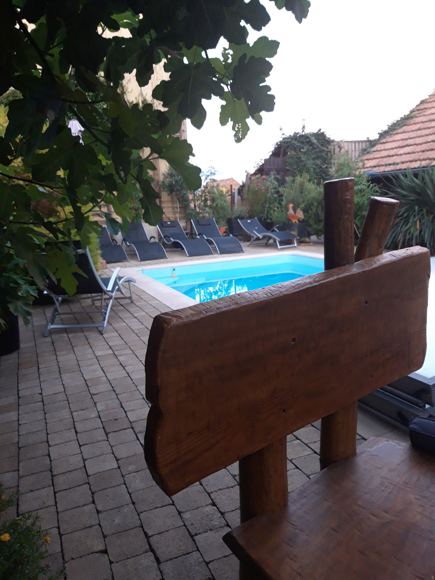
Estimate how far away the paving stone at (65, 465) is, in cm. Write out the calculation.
Edges: (52, 468), (82, 459)
True span: about 14.8 cm
Apparent span = sqrt((82 - 52)^2 + (468 - 459)^2) = 31 px
Focal length: about 440 px
Distance = focal length * true span / apparent span = 440 * 14.8 / 31 = 210.1 cm
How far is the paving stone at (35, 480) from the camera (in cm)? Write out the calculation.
Edges: (19, 486), (51, 477)
True span: about 15.1 cm
Apparent span = sqrt((51 - 19)^2 + (486 - 477)^2) = 33 px
Distance = focal length * true span / apparent span = 440 * 15.1 / 33 = 201.3 cm
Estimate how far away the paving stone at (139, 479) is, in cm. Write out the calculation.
Edges: (127, 486), (152, 478)
True span: about 12.0 cm
Apparent span = sqrt((152 - 127)^2 + (486 - 478)^2) = 26 px
Distance = focal length * true span / apparent span = 440 * 12.0 / 26 = 203.1 cm
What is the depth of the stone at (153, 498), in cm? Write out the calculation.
Edges: (135, 507), (167, 496)
True span: about 14.4 cm
Apparent span = sqrt((167 - 135)^2 + (507 - 496)^2) = 34 px
Distance = focal length * true span / apparent span = 440 * 14.4 / 34 = 186.4 cm
